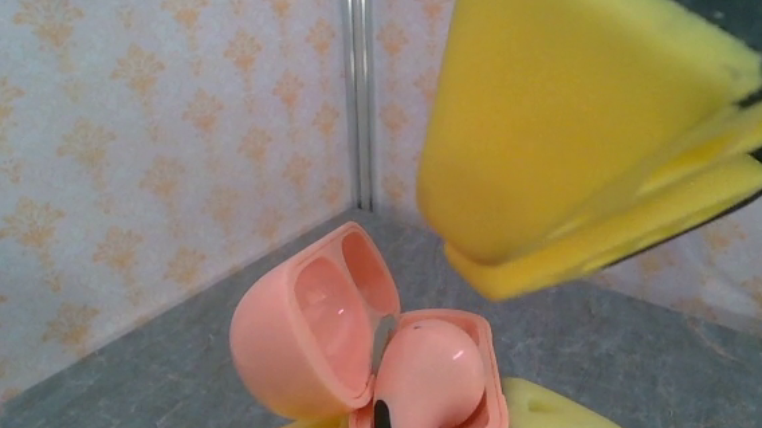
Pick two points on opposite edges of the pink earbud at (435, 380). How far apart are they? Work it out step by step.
Real size ≈ 1.5 cm
Endpoints: (376, 380), (484, 380)
Apparent size = 484 − 376 = 108 px
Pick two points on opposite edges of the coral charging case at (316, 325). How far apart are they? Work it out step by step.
Real size ≈ 2.1 cm
Endpoints: (279, 266), (366, 405)
Apparent size = √((366 − 279)² + (405 − 266)²) = 164 px
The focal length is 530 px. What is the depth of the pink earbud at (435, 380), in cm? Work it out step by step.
Depth = focal length × real size ÷ apparent size = 530 × 1.5 ÷ 108 = 7.4 cm
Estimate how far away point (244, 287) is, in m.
0.701
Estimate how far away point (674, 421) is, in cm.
50.7
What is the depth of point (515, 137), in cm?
6.2
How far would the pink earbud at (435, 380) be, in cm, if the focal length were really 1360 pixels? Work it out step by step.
Depth = focal length × real size ÷ apparent size = 1360 × 1.5 ÷ 108 = 18.9 cm
